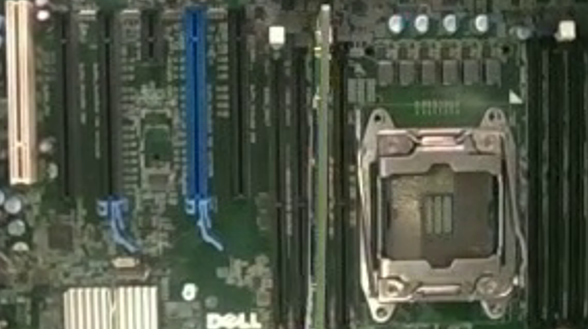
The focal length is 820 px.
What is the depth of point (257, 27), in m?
0.393
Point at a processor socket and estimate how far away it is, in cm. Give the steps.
Position in the image: (439, 207)
Edges: (439, 129), (444, 303)
Apparent size = sqrt((444 - 439)^2 + (303 - 129)^2) = 174 px
Real size ≈ 8.4 cm
Depth = focal length * real size / apparent size = 820 * 8.4 / 174 = 39.6 cm
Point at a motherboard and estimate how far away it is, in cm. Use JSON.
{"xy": [299, 152], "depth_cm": 39.4}
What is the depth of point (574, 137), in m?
0.398
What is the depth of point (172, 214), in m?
0.396
